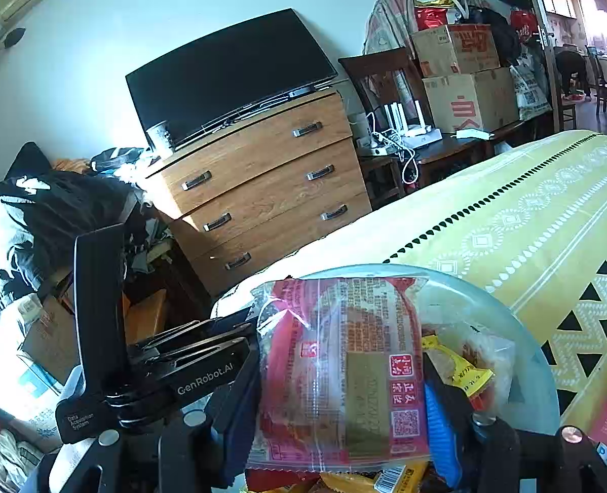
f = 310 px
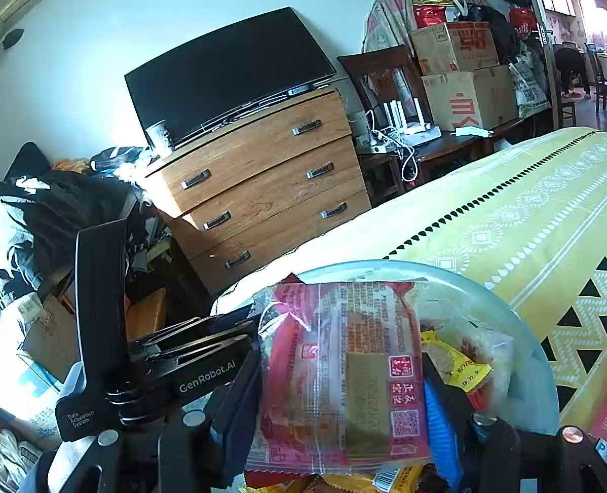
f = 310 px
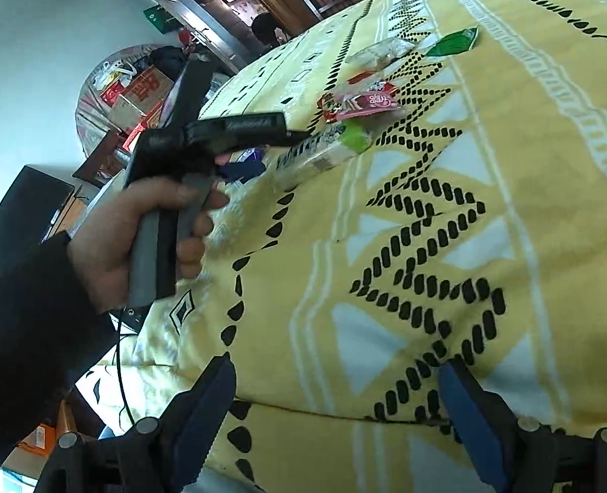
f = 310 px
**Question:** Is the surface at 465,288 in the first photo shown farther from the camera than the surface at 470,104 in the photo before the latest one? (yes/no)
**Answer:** No.

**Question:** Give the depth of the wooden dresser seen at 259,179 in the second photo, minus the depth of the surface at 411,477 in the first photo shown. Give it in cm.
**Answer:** 93.6

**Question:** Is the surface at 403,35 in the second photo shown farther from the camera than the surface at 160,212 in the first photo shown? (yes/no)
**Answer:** Yes.

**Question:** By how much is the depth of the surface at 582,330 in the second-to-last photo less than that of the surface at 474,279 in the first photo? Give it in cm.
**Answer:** 15.4

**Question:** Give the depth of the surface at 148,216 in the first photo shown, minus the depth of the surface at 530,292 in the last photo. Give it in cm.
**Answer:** 98.2

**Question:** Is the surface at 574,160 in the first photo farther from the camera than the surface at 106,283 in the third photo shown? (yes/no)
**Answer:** Yes.

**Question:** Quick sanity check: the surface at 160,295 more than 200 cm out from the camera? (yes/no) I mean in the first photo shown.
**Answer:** No.

